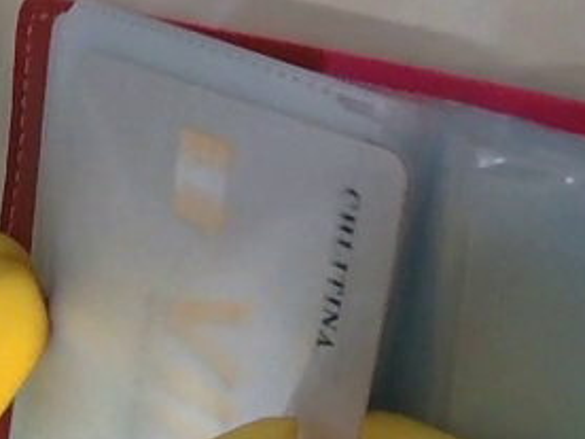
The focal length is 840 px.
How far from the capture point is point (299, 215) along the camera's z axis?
0.311 ft

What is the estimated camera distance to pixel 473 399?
9.0cm

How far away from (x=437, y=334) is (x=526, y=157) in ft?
0.073

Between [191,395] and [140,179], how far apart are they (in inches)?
1.14

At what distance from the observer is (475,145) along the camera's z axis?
0.277 feet

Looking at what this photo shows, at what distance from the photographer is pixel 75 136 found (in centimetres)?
12.0

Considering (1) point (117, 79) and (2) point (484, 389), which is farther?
(1) point (117, 79)

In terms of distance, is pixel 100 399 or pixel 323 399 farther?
pixel 100 399

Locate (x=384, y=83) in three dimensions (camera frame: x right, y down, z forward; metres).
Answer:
(0.010, -0.015, 0.092)

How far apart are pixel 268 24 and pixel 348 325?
38 mm

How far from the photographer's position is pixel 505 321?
8.6cm

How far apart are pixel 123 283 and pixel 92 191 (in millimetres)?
14

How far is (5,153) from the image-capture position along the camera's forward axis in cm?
14.1

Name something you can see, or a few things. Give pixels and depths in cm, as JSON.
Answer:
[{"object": "pale grey credit card", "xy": [225, 240], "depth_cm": 10.3}]

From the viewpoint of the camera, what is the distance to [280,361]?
3.92 inches

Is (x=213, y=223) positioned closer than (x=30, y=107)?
Yes

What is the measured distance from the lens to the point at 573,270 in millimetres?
81

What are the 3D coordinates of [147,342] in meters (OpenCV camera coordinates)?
(-0.019, 0.016, 0.115)
